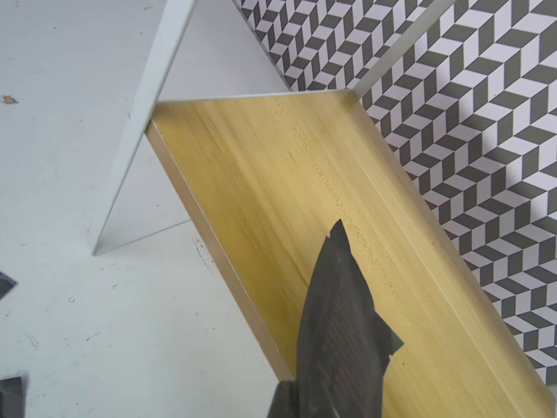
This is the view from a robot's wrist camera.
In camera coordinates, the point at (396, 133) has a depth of 46.3 centimetres.
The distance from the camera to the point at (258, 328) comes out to 15.0 centimetres.
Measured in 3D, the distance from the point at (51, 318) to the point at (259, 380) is 17.6 centimetres.
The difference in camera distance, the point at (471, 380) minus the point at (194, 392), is -6.2 centimetres.
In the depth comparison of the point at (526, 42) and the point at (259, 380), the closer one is the point at (259, 380).
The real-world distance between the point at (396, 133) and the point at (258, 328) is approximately 39.0 centimetres.
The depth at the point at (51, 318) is 23.6 centimetres.
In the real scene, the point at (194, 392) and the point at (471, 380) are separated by 20.2 centimetres, point to point.
